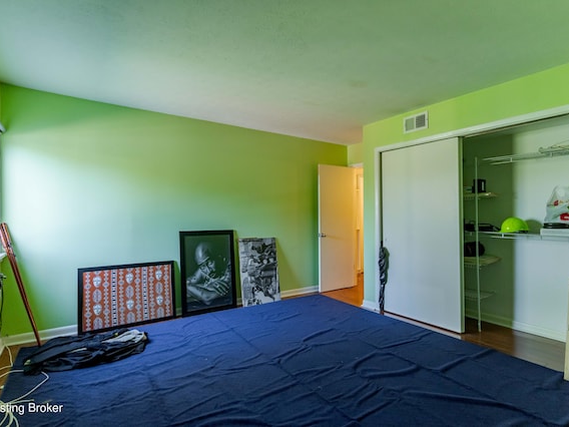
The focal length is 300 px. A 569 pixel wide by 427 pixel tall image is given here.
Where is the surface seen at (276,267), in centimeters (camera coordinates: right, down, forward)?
(-12, 79, 442)

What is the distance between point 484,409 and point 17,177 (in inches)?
160

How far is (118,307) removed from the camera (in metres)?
3.17

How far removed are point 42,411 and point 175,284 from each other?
6.44ft

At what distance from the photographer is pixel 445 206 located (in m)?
3.35

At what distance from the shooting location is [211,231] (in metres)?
3.92

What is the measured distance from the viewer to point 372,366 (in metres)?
2.19

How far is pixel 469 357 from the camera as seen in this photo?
7.65ft

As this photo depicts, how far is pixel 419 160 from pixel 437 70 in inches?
46.5

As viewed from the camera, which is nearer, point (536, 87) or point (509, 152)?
point (536, 87)

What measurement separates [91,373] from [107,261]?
4.65 feet

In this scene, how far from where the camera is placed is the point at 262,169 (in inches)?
173

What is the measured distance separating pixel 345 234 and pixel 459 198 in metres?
2.04

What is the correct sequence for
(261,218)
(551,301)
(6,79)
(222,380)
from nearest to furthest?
(222,380)
(6,79)
(551,301)
(261,218)

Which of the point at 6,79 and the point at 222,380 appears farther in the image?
the point at 6,79

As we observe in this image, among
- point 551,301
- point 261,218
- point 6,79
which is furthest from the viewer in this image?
point 261,218

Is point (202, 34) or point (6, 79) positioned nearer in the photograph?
point (202, 34)

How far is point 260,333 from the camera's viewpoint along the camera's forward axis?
2.76m

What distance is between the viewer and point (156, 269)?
346 centimetres

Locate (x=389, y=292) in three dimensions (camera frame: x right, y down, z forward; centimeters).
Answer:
(134, 101, 393)

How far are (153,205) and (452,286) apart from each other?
11.4ft

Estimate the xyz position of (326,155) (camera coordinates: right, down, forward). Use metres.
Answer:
(0.69, -0.97, 5.08)

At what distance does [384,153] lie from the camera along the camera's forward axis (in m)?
3.97
